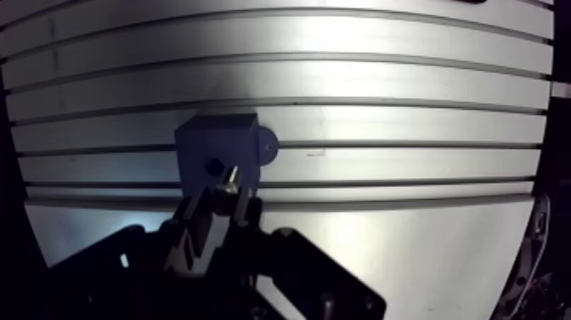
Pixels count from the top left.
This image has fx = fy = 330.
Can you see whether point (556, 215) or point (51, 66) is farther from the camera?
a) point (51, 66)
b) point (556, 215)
b)
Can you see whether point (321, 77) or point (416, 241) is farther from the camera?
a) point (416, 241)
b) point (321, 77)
a)
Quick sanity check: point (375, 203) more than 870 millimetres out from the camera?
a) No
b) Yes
a)
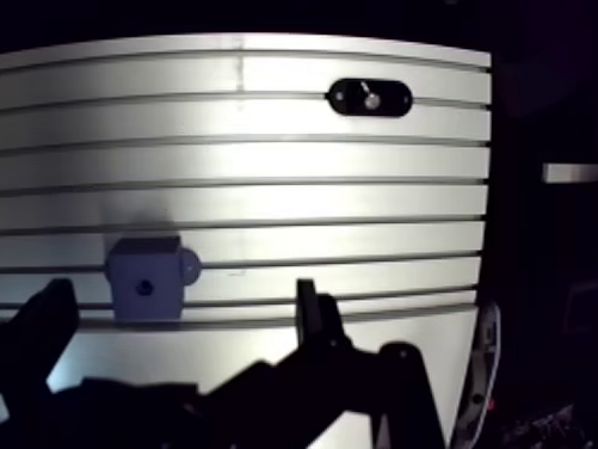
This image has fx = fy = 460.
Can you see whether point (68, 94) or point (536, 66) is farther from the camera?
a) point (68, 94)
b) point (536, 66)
b)
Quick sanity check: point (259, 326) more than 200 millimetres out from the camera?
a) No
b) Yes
b)
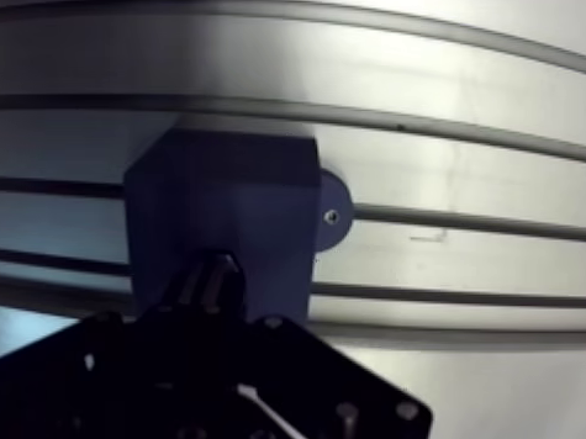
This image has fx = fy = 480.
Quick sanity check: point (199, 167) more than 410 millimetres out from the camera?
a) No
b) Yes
a)
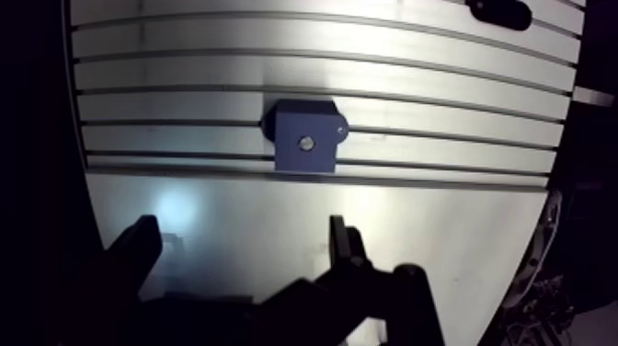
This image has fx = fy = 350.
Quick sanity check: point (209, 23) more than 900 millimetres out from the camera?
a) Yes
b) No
b)
